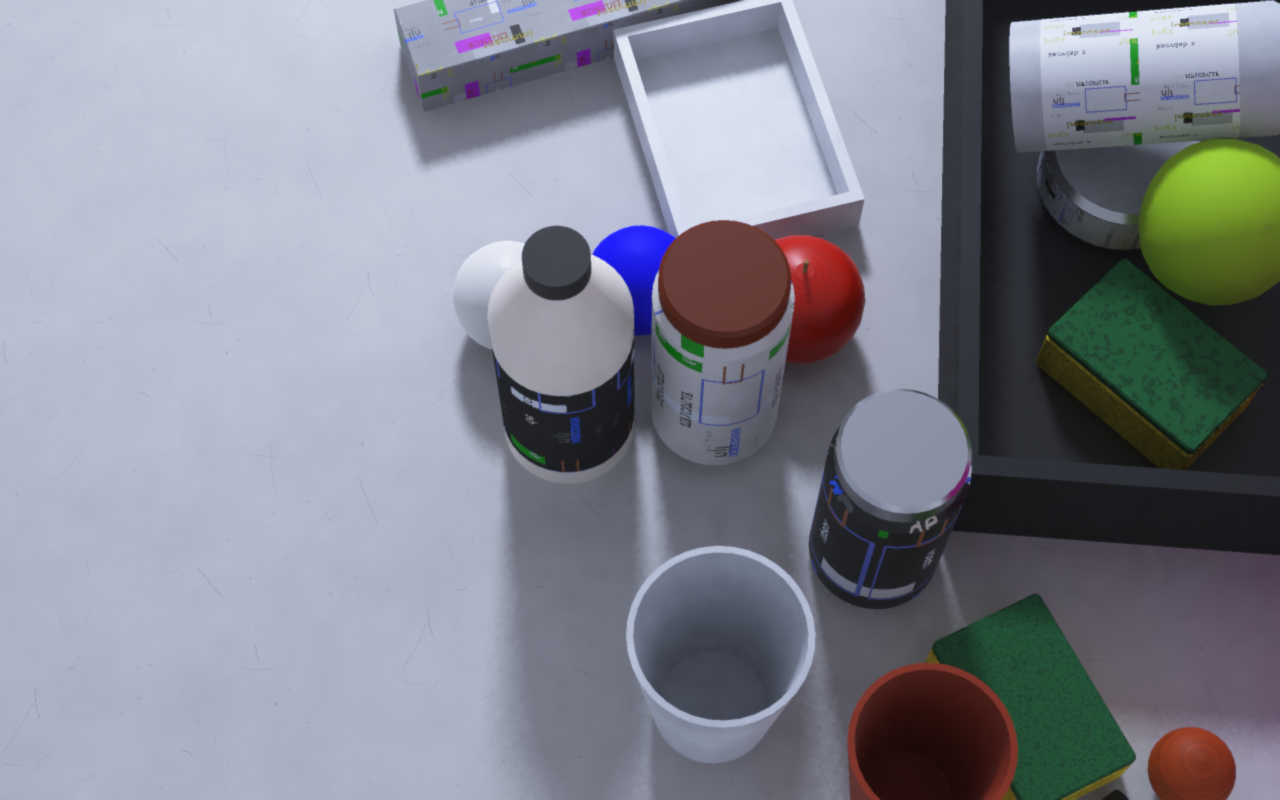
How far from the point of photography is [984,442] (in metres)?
1.011

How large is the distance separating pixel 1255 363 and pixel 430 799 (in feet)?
1.502

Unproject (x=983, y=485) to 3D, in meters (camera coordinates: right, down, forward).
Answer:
(0.162, 0.040, 0.938)

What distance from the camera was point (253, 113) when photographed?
109.6 centimetres

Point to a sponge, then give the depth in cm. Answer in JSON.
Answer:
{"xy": [1149, 367], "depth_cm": 98.6}

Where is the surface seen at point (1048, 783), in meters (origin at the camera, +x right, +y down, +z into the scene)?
(0.187, 0.175, 0.908)

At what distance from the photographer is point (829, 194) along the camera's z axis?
1071mm

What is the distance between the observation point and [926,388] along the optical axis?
1.027 metres

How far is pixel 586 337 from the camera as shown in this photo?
88.2 cm

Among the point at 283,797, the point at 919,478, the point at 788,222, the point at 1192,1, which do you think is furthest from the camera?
the point at 1192,1

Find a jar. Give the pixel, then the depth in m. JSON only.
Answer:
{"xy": [889, 498], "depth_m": 0.861}

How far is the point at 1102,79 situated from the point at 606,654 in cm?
37.1

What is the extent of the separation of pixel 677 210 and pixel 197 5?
310 mm

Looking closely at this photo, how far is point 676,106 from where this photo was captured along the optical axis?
3.590ft

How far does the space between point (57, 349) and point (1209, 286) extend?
587 mm

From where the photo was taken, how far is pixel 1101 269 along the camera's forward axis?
1.052 meters

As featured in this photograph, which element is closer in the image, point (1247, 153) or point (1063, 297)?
point (1247, 153)

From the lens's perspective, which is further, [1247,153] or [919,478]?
[1247,153]

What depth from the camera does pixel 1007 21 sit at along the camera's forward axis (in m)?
1.118
